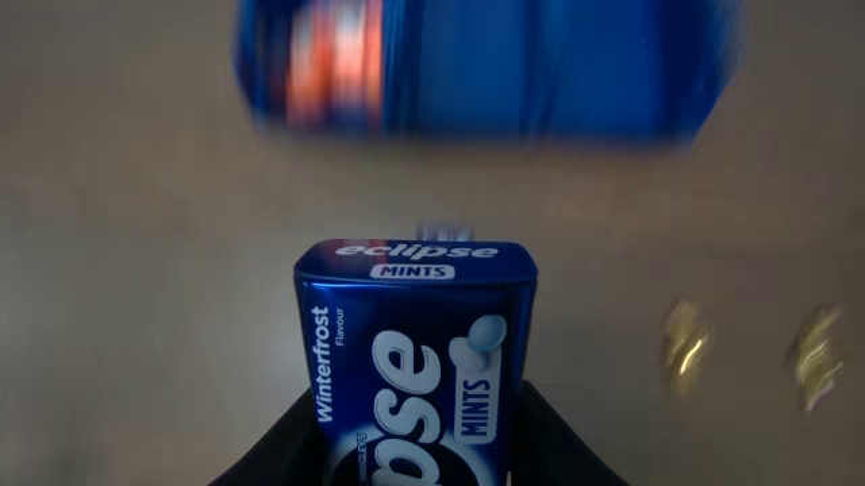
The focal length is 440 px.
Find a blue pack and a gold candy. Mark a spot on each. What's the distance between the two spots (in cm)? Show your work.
Blue pack: at (415, 305), depth ~ 5.7 cm
Gold candy: at (685, 331), depth ~ 29.4 cm
Offset in the image plane ~ 18.0 cm
Depth offset = 29.4 - 5.7 = 23.7 cm
Total distance = sqrt(offset in the image plane**2 + depth offset**2) = sqrt(18.0**2 + 23.7**2) = 29.8 cm
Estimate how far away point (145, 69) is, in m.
0.354
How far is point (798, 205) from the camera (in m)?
0.305
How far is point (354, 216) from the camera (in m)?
0.321
